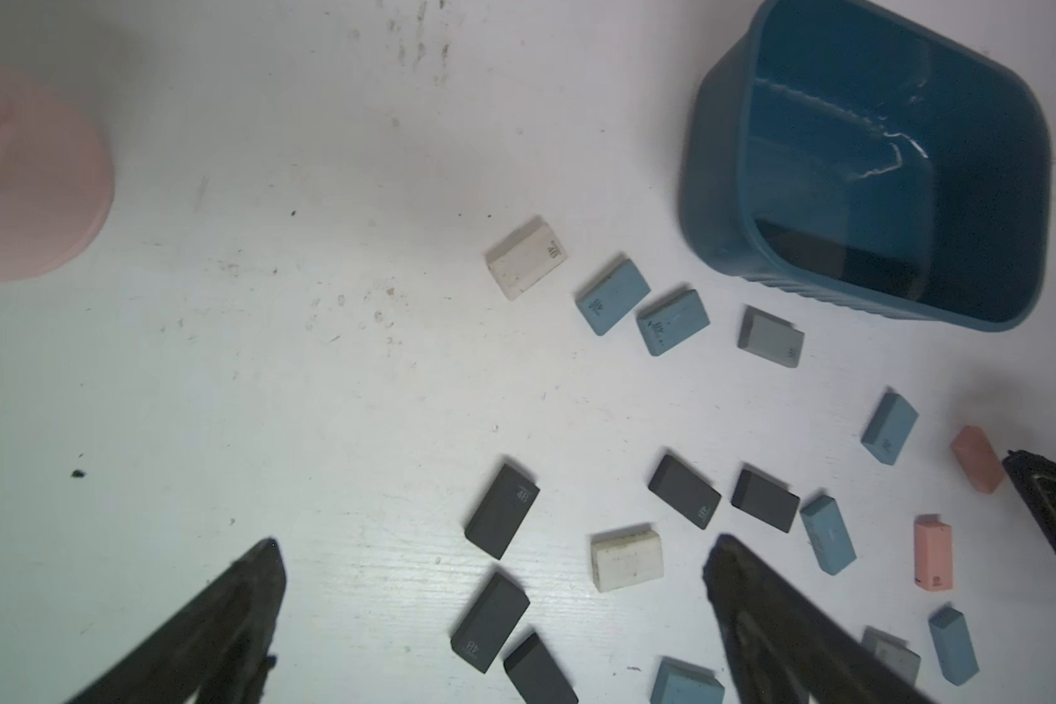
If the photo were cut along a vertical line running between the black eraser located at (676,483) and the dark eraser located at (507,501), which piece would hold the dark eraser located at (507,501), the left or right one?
Left

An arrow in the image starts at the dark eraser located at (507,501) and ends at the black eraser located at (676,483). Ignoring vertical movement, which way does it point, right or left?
Right

